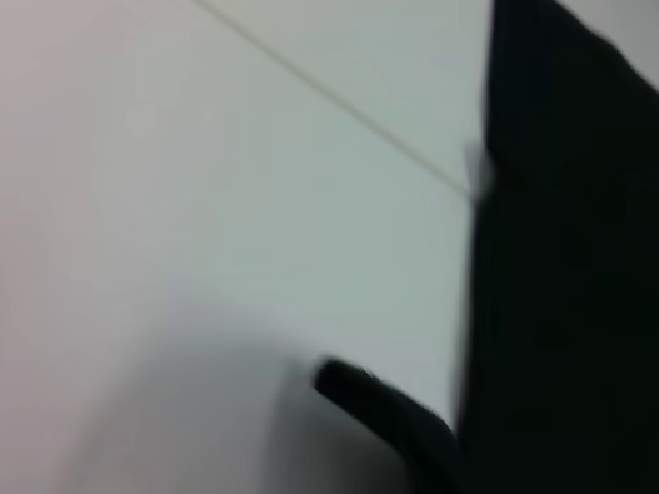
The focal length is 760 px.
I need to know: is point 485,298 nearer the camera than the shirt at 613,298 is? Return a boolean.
True

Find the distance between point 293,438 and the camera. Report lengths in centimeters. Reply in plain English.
From the viewpoint of this photo, point 293,438 is 26.0 centimeters away.

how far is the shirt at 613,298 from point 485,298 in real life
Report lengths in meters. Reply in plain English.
The segment joining point 485,298 and the shirt at 613,298 has a length of 0.109 meters.

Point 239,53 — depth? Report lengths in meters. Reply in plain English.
Seen from the camera, point 239,53 lies at a depth of 0.338 meters.

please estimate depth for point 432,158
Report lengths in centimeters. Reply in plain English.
Point 432,158 lies at roughly 39.5 centimeters from the camera.

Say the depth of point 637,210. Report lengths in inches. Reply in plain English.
From where the picture was taken, point 637,210 is about 19.9 inches away.

